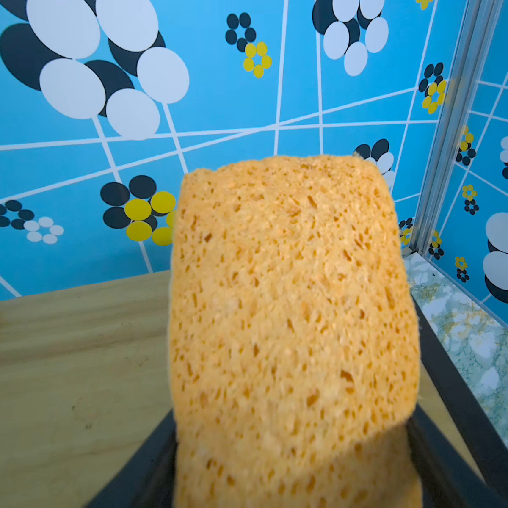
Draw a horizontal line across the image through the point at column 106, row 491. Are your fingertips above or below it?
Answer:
above
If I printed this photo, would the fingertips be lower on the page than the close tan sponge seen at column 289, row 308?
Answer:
yes
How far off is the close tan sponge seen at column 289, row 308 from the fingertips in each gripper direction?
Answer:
0.1 centimetres to the left, then 4.0 centimetres up, then 0.5 centimetres back
